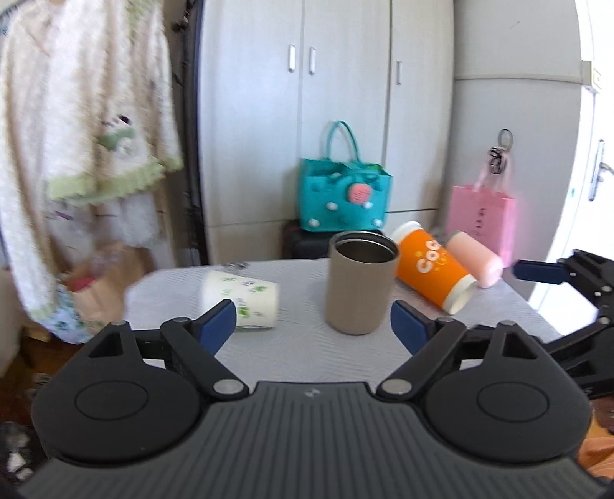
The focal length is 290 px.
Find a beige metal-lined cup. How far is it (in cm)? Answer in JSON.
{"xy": [352, 291], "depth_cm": 28.8}
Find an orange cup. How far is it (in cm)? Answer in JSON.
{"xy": [427, 267], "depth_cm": 36.3}
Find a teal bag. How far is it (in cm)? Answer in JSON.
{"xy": [340, 196], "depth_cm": 88.2}
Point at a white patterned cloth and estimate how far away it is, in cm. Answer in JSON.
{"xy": [301, 351], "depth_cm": 29.3}
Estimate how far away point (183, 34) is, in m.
0.88
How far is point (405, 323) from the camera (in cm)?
13.4
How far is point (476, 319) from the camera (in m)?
0.34
